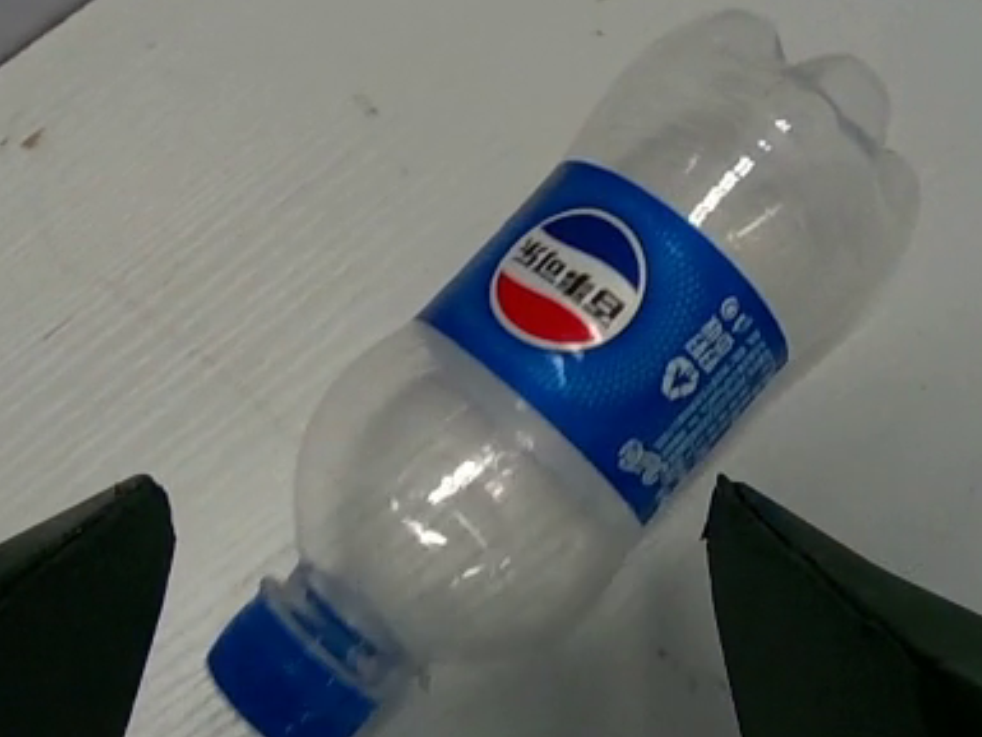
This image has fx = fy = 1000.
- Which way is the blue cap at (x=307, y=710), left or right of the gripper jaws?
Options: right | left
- left
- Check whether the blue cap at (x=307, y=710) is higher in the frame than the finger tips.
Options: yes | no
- no
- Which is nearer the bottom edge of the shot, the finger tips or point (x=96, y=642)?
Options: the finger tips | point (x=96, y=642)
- point (x=96, y=642)
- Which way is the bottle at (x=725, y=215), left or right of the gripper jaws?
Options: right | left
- right
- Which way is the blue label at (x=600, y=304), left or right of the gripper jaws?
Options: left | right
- right
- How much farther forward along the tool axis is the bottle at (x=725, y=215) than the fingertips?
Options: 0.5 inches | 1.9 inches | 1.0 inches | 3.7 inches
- 1.9 inches
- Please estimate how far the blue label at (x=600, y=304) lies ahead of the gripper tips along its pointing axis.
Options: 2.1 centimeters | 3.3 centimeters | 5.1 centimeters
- 3.3 centimeters
